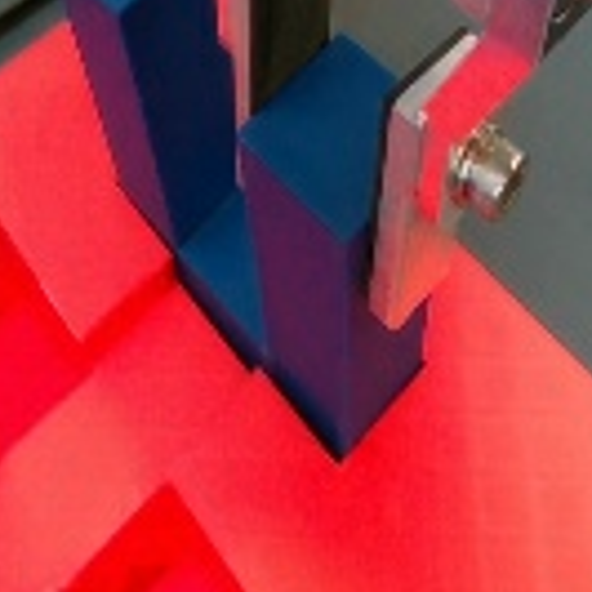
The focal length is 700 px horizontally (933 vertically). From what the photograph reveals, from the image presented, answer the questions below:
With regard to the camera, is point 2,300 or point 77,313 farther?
point 2,300

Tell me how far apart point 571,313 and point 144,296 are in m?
0.157

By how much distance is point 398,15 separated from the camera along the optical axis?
1.115ft

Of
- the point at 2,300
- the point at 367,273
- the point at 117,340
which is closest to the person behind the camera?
the point at 367,273

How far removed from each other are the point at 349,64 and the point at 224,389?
3.31 inches

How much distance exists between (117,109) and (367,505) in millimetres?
105

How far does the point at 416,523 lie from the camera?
172mm

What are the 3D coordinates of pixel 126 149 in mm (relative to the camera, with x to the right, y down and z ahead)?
(-49, -32, 203)

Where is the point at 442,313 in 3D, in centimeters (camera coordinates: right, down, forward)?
(4.2, 0.4, 19.8)

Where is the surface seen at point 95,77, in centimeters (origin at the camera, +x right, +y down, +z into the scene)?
(-5.5, -4.5, 19.4)

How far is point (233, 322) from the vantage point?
20.0 centimetres

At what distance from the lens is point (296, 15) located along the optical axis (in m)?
0.142

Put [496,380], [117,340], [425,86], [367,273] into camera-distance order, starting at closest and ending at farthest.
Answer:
[425,86]
[367,273]
[496,380]
[117,340]

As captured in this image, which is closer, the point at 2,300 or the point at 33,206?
the point at 33,206

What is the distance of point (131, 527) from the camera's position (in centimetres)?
18.8

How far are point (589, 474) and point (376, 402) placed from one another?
0.183 ft

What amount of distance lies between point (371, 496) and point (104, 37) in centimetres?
10.9

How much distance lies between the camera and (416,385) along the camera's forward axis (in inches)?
7.43

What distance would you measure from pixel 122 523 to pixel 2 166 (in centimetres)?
10.4

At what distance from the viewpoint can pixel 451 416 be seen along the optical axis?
0.184 m

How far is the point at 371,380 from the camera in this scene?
0.556ft

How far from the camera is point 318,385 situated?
173 millimetres
